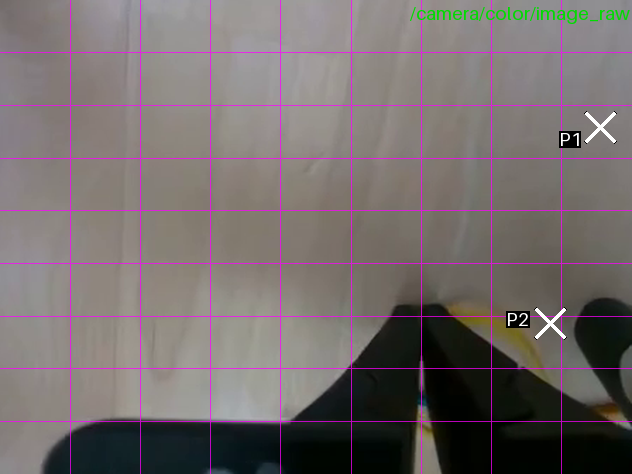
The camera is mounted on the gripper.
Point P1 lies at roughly 7.9 cm from the camera.
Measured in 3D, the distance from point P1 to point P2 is 4.1 cm.
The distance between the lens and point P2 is 9.3 cm.
